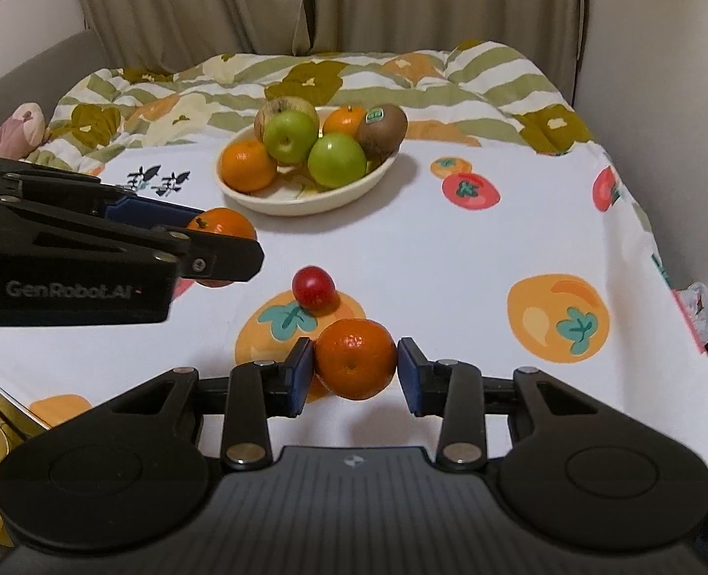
**Question:** What distance separates point [624, 203] from the camera? Roughly is fine. Use a full sentence.
**Answer:** Looking through the camera, point [624, 203] is about 0.26 m away.

**Question:** Which sits in front relative to the camera, point [108, 377] or point [276, 246]? Use a full sentence.
**Answer:** Comparing point [108, 377] and point [276, 246], the smaller distance from the camera belongs to point [108, 377].

**Question:** depth of point [256, 147]
Roughly is fine. Use a full sentence.
**Answer:** The depth at point [256, 147] is 0.34 m.

**Question:** From where this photo was taken, how far away is point [357, 80]? Roughly is fine. Use a full sentence.
**Answer:** The camera is separated from point [357, 80] by 0.86 m.

